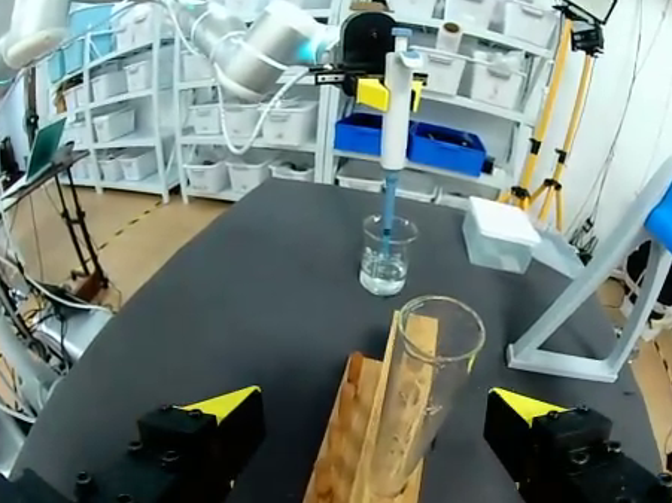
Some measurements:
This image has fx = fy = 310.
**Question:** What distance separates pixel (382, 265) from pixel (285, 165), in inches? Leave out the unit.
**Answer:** 72.5

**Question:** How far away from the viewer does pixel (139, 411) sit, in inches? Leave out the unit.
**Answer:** 9.0

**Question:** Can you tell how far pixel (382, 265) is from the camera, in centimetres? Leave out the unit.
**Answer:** 36.2

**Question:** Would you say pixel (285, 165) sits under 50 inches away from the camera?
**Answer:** no

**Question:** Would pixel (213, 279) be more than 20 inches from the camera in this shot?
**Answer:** no

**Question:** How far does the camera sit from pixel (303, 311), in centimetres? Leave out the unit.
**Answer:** 35.8

